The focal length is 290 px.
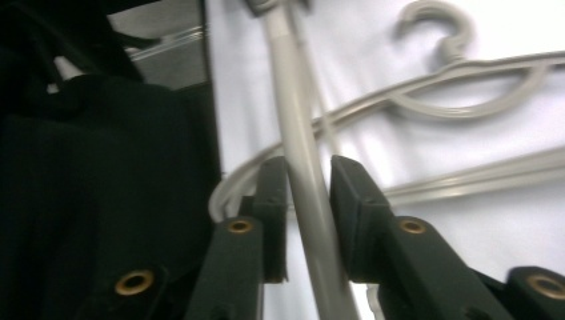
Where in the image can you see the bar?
[293,100]

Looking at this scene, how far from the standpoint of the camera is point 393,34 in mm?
292

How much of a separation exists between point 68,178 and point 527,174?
388 mm

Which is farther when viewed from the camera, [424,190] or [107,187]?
[107,187]

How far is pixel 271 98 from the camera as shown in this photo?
0.955 ft

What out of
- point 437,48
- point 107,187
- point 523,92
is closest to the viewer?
point 523,92

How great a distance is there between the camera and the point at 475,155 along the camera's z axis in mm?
224

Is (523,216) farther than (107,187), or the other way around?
(107,187)

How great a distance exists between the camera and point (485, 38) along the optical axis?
0.874ft

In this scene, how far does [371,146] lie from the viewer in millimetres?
246

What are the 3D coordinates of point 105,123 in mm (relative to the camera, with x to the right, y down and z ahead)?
(-217, -45, 355)

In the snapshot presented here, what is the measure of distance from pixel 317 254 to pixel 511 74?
0.261m

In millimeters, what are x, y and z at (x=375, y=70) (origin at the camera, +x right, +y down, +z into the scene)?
(89, -86, 278)

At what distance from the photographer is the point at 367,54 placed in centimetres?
28.8

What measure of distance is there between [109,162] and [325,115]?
0.780 feet

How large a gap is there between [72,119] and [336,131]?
0.334 m

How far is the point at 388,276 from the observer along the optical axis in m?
0.070

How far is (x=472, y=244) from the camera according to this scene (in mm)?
198
